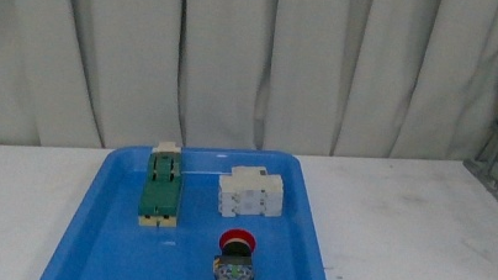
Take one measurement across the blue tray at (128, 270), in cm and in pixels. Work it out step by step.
Physical size: about 26.1 cm
Edge pixels: (66, 230), (315, 240)
Size in pixels = sqrt((315 - 66)^2 + (240 - 230)^2) = 249 px
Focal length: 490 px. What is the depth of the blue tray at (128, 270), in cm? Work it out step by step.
Depth = focal length * physical size / size in pixels = 490 * 26.1 / 249 = 51.4 cm
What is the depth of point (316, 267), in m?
0.478
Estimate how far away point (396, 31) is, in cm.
63.8
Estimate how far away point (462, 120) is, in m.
0.706
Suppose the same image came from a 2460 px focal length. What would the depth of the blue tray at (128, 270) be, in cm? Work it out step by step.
Depth = focal length * physical size / size in pixels = 2460 * 26.1 / 249 = 257.9 cm
